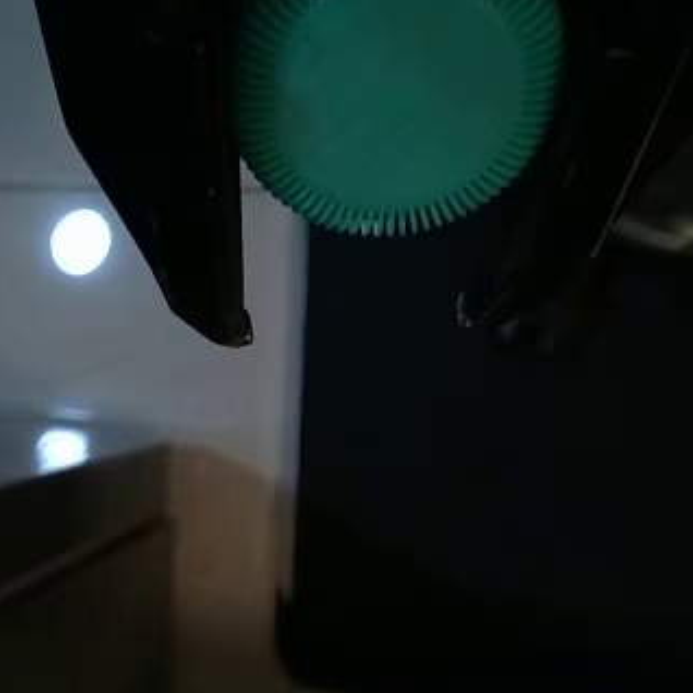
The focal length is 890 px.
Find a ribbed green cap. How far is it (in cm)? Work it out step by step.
Position in the image: (395, 59)
Endpoints: (234, 73), (561, 73)
Apparent size = 561 - 234 = 327 px
Physical size ~ 2.8 cm
Distance from the camera = focal length * physical size / apparent size = 890 * 2.8 / 327 = 7.6 cm
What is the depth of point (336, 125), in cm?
8.0
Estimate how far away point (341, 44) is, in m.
0.07
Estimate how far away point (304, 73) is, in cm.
7.6
